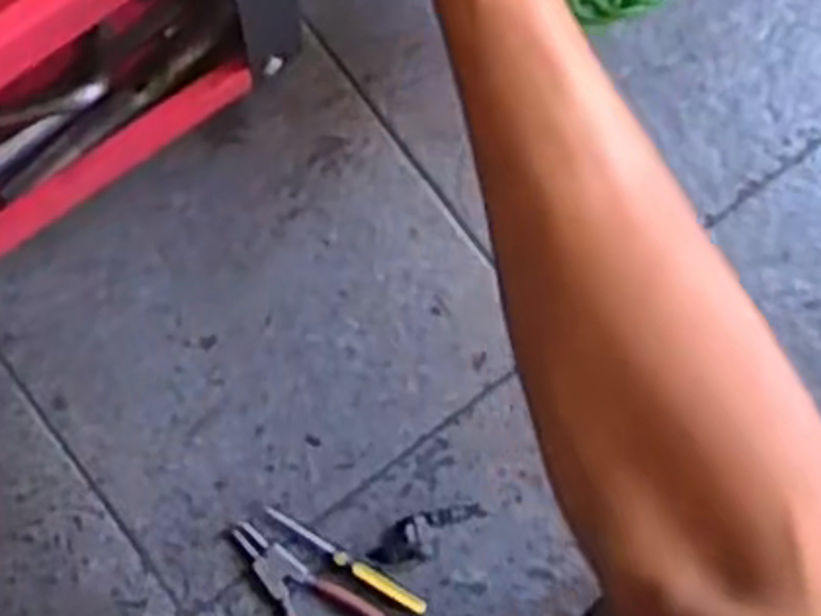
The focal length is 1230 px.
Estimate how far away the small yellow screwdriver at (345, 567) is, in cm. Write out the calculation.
Opposite edges: (262, 509), (425, 612)
Real span parallel to the image plane ≈ 12.3 cm
Span in the image = √((425 − 262)² + (612 − 509)²) = 193 px
Distance from the camera = focal length × real span / span in the image = 1230 × 12.3 / 193 = 78.4 cm
